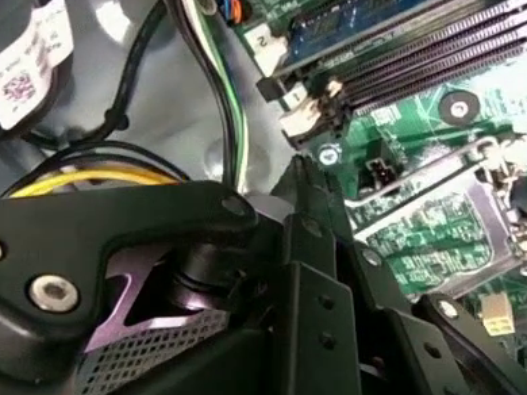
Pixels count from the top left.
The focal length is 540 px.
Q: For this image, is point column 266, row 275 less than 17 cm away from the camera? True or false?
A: True
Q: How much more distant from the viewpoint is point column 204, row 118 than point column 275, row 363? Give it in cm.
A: 12.0
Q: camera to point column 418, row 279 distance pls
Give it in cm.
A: 21.3
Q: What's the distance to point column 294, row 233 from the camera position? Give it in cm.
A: 11.5
